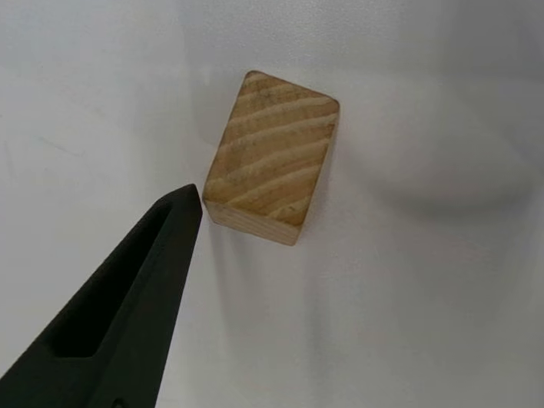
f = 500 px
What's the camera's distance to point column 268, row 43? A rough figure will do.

0.13 m

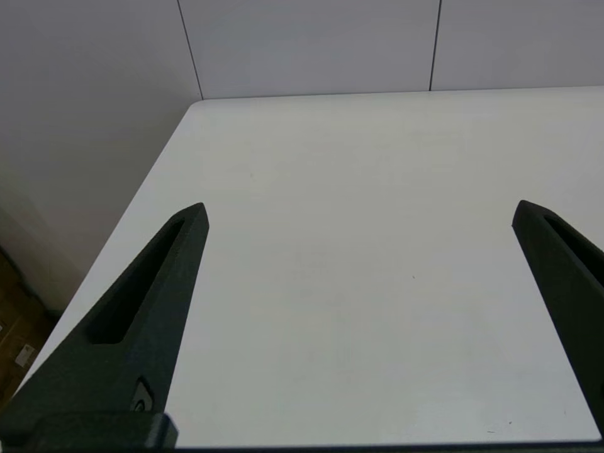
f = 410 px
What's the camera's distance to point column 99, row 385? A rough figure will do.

0.07 m

